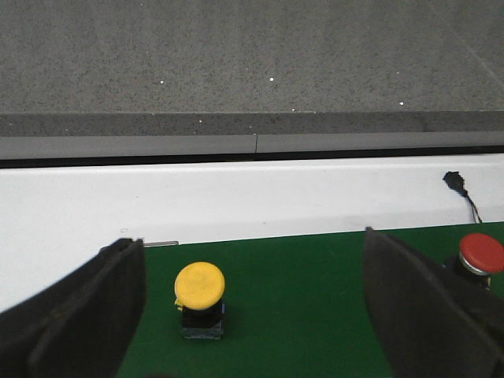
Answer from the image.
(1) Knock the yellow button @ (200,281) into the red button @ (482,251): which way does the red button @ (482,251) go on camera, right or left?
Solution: right
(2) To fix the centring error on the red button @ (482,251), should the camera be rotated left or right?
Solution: right
